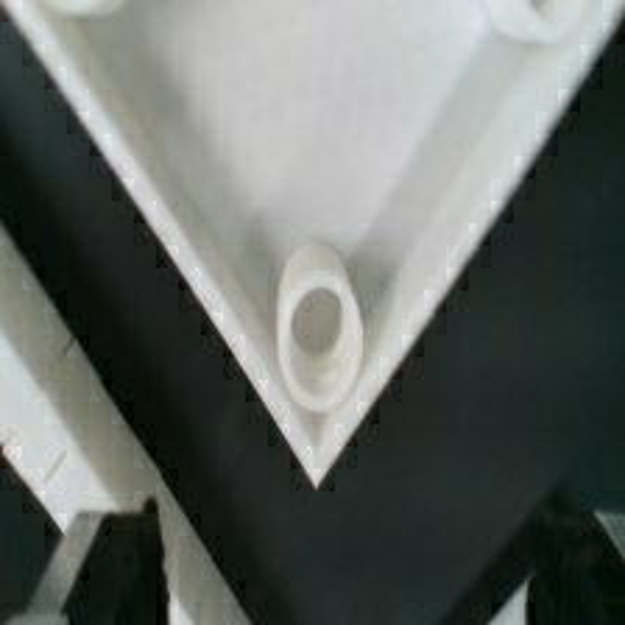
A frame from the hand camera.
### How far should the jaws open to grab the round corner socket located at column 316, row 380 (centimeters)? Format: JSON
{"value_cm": 3.3}

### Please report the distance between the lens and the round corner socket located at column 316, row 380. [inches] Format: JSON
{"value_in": 7.1}

